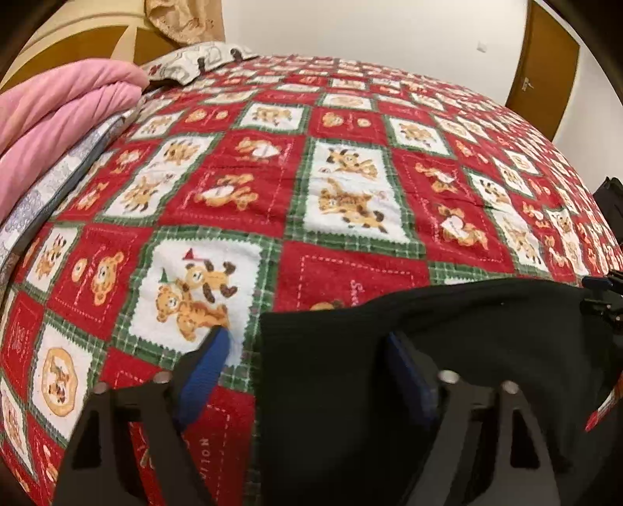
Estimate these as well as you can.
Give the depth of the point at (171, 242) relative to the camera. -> 0.144 m
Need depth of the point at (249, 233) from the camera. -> 0.151 m
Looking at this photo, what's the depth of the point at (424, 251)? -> 0.152 m
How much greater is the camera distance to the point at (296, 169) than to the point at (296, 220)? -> 0.038 m
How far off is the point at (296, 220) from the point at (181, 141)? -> 0.205 m
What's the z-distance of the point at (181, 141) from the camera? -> 0.236 m
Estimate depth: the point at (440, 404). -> 0.057 m
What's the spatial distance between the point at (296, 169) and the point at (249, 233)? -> 0.085 m
